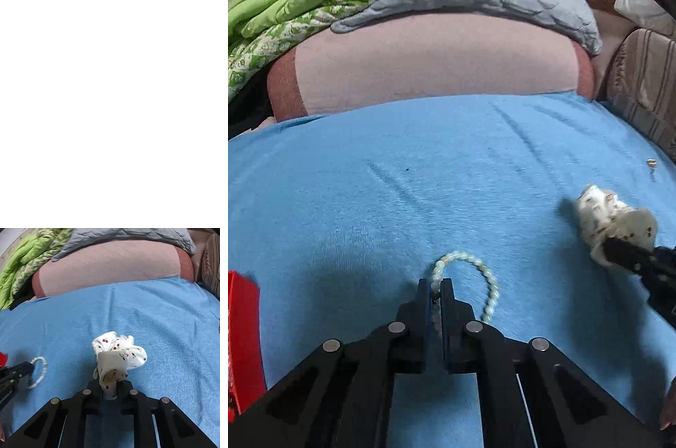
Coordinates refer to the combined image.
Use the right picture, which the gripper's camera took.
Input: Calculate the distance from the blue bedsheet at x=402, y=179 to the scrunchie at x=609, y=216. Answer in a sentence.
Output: The segment joining the blue bedsheet at x=402, y=179 and the scrunchie at x=609, y=216 has a length of 18.8 centimeters.
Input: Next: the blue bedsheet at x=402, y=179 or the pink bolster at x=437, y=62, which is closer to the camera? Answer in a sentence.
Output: Of the pink bolster at x=437, y=62 and the blue bedsheet at x=402, y=179, the one nearer the lens is the blue bedsheet.
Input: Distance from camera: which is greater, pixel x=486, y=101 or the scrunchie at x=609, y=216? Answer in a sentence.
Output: In terms of distance to the camera, between pixel x=486, y=101 and the scrunchie at x=609, y=216 the larger belongs to pixel x=486, y=101.
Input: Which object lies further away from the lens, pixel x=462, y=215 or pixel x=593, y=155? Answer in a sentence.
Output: Comparing pixel x=462, y=215 with pixel x=593, y=155, the object at greater depth is pixel x=593, y=155.
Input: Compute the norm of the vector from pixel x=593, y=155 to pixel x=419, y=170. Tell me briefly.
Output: From pixel x=593, y=155 to pixel x=419, y=170 it is 24.9 centimeters.
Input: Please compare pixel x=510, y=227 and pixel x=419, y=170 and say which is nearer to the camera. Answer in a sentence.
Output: Weighing pixel x=510, y=227 against pixel x=419, y=170 for camera distance, the nearer is pixel x=510, y=227.
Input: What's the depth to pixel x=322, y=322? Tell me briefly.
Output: The range from the camera to pixel x=322, y=322 is 11.6 centimeters.
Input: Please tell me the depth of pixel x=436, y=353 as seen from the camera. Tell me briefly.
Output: Pixel x=436, y=353 sits 11.3 centimeters from the camera.
